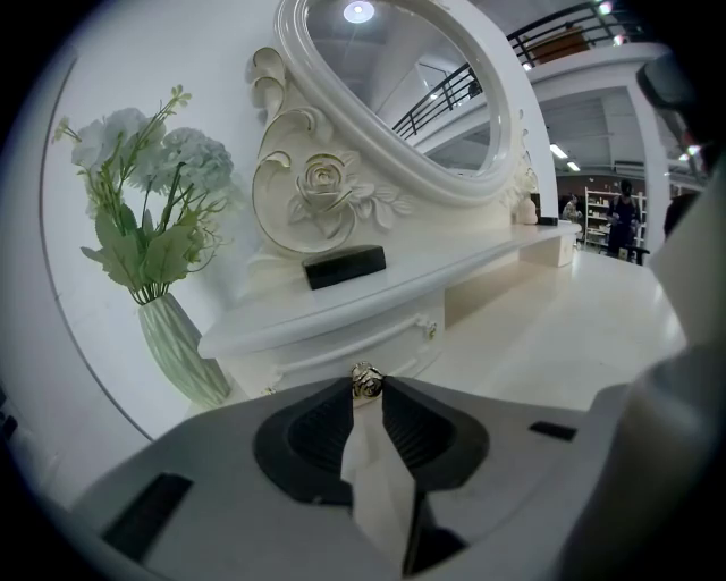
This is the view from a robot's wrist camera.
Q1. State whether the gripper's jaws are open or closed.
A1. The gripper's jaws look nearly closed, with just a narrow gap between the tips around the drawer knob.

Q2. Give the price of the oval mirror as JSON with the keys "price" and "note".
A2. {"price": null, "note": "The photo can't show what the mirror costs."}

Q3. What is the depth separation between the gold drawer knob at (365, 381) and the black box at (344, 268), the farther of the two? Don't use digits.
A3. Twenty-four millimetres.

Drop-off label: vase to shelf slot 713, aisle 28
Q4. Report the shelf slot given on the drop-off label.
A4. Shelf slot 713

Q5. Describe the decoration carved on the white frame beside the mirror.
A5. It has a raised rose with leaves and curling scrolls, edged in a gold tone.

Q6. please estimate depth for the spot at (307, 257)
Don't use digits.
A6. One hundred ninety-eight millimetres.

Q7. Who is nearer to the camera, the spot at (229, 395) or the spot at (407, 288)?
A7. The spot at (407, 288).

